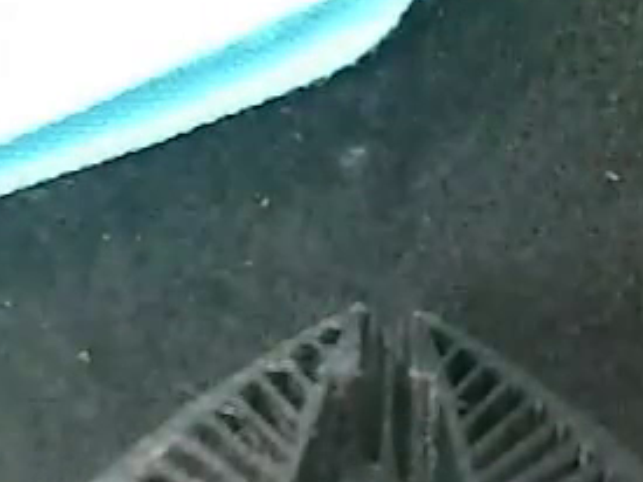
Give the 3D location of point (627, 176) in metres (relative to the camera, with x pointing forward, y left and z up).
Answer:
(0.147, -0.043, 0.009)

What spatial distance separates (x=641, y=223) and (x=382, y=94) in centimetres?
4.3

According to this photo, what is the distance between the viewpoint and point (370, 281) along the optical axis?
0.518 ft

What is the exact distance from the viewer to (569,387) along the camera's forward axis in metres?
0.15

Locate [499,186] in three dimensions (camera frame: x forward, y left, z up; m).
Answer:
(0.152, -0.026, 0.008)

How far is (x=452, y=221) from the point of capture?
15.4cm

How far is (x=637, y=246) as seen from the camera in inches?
5.77

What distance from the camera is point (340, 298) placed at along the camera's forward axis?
15.9 centimetres

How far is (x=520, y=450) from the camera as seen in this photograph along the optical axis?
10.7cm

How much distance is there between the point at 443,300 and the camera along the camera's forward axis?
15.5 centimetres

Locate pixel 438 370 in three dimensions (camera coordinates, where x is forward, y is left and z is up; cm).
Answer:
(12.3, -1.3, -1.5)

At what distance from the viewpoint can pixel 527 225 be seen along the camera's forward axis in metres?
0.15

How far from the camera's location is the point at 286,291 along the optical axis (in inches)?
6.38
